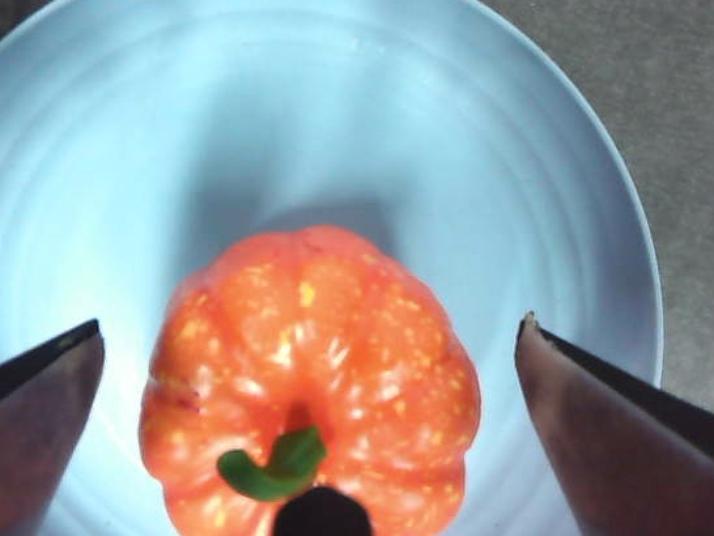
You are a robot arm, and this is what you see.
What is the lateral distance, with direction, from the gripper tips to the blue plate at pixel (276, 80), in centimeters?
Left by 1.0 cm
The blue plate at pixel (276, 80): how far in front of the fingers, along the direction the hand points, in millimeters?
60 mm
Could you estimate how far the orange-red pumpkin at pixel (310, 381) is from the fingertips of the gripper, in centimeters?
1.5 cm
